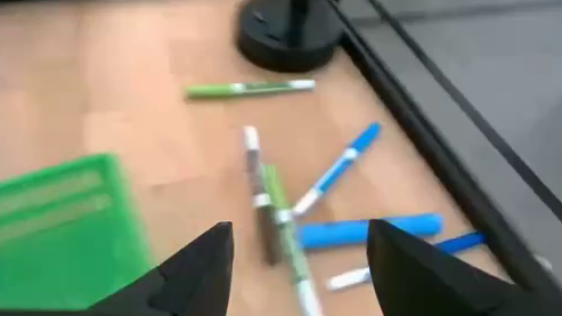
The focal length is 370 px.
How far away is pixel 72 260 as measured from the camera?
0.848ft

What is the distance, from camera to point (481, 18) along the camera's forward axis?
2303 millimetres

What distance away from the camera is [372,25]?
2128 mm

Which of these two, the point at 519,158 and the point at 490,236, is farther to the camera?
the point at 519,158

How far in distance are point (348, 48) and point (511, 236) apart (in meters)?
0.267

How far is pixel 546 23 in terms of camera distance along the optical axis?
2360 millimetres

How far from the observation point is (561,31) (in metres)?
2.322

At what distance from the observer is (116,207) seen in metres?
0.283

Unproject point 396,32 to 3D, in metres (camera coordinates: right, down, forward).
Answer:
(0.636, -0.695, 2.114)

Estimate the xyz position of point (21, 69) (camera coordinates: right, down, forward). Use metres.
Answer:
(-0.274, -0.094, 0.377)

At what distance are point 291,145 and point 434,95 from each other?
166.9cm

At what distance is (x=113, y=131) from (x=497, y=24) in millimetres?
2539

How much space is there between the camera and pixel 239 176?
327 mm

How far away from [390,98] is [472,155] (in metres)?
1.402

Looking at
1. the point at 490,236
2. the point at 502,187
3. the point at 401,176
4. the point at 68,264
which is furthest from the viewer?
the point at 502,187

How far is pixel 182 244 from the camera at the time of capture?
0.920ft

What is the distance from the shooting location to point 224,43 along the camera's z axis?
1.453 feet

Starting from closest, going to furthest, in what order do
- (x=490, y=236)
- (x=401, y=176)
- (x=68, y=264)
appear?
(x=68, y=264)
(x=490, y=236)
(x=401, y=176)

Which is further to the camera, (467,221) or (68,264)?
(467,221)

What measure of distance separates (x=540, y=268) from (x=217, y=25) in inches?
16.33

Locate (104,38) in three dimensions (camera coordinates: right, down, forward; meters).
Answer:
(-0.206, -0.139, 0.424)

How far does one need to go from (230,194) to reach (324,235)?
0.282 feet

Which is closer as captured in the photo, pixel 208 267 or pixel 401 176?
pixel 208 267
